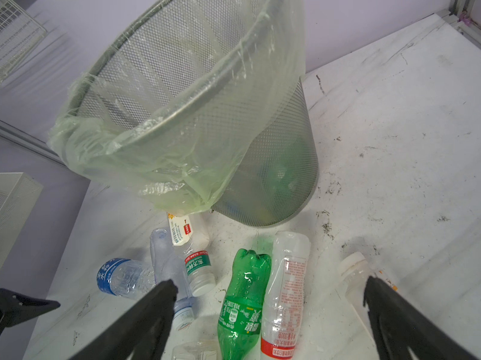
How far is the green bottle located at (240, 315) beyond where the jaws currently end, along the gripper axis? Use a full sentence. In the pointing direction, the distance still to close between the jaws and the green bottle located at (240, 315) is 10.5 cm.
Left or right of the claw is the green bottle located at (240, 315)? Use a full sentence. Relative to my fingers, the green bottle located at (240, 315) is on my left.
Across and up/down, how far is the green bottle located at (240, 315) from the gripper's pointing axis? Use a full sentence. To line the gripper up with the green bottle located at (240, 315) in its own frame, it should move 4.0 cm left and 19.6 cm down.
